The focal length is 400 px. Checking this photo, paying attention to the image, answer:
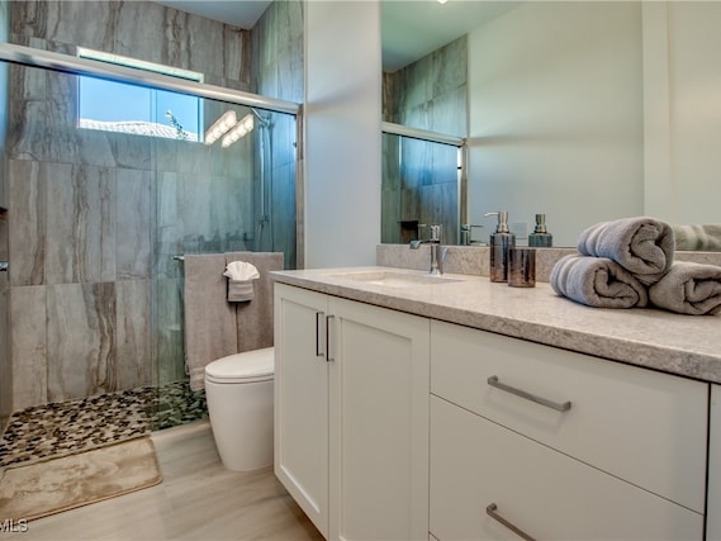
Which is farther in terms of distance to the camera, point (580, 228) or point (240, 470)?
point (240, 470)

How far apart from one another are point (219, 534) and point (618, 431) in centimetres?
135

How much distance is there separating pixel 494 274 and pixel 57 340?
8.59 ft

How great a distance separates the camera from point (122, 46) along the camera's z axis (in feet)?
8.54

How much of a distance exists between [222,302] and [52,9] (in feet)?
7.10

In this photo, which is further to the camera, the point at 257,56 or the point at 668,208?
the point at 257,56

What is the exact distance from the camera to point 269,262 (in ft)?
7.35

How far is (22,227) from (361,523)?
2.54 metres

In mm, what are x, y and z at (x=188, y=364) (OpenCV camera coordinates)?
(-875, 475, 1970)

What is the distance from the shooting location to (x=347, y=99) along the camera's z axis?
80.0 inches

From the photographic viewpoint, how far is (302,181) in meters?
2.36

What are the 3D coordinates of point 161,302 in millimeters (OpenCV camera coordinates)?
(-1069, 170, 2079)

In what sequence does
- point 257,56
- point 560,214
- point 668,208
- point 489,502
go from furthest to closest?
point 257,56
point 560,214
point 668,208
point 489,502

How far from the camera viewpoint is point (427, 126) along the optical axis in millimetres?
1765

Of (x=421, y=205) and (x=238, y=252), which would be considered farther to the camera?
(x=238, y=252)

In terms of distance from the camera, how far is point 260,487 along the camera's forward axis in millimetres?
1615

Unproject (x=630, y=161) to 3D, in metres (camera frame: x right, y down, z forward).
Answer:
(0.74, -0.30, 1.12)

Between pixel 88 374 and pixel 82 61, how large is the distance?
6.08ft

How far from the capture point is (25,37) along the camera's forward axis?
232 centimetres

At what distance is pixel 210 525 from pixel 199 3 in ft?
10.3

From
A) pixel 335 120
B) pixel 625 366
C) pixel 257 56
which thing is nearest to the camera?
pixel 625 366

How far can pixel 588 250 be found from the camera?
887 mm

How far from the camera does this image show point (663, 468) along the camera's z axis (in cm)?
50
